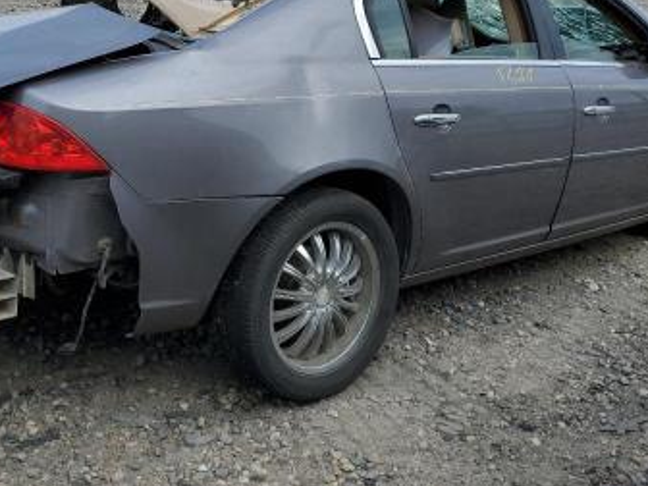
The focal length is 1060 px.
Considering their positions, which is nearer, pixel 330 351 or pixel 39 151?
pixel 39 151

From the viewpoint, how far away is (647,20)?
4908 mm

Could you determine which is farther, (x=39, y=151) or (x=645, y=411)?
(x=645, y=411)

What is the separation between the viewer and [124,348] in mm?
3975

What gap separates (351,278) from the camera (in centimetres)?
375

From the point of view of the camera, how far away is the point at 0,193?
10.4 ft

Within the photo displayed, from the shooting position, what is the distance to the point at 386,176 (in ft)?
12.2

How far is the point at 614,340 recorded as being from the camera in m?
4.61

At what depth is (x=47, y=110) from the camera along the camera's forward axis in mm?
3031

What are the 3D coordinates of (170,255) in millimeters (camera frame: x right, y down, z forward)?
(-468, 38, 3238)

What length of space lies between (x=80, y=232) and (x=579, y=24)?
8.41ft

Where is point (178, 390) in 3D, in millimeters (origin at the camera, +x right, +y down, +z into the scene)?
(-513, 517, 3759)

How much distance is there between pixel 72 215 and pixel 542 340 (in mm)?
2228

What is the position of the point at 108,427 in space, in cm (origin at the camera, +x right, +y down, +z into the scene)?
(-71, 60, 351)

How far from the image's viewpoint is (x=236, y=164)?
3279 millimetres

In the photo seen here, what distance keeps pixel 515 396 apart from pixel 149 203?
1.68 metres

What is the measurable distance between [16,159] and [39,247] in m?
0.27

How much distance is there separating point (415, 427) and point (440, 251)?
71cm

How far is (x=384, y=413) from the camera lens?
3.80m

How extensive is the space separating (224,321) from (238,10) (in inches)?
42.0

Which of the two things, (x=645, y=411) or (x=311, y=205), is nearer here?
(x=311, y=205)
